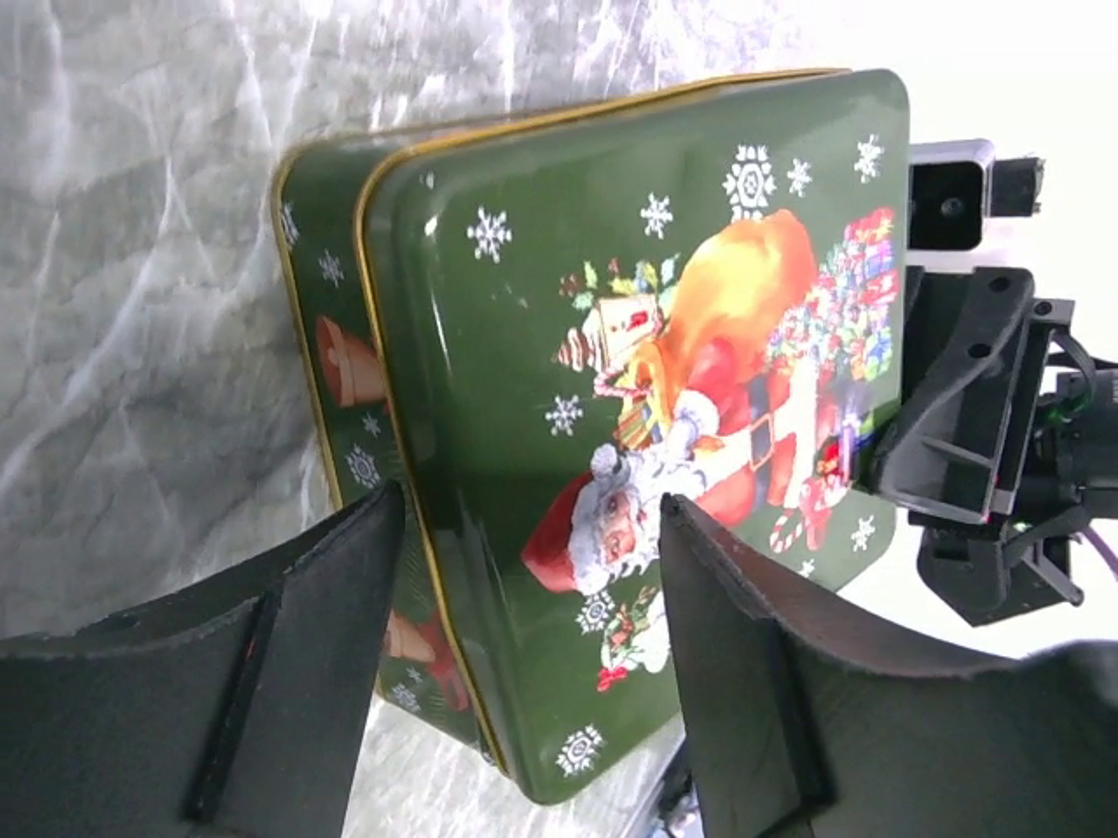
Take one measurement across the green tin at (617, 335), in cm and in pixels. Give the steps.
Real size ≈ 15.3 cm
Opposite edges: (582, 108), (676, 711)
Size in the image = √((676 − 582)² + (711 − 108)²) = 610 px
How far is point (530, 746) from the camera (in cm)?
15.3
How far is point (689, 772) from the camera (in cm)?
63.8
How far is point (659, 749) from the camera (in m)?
0.572
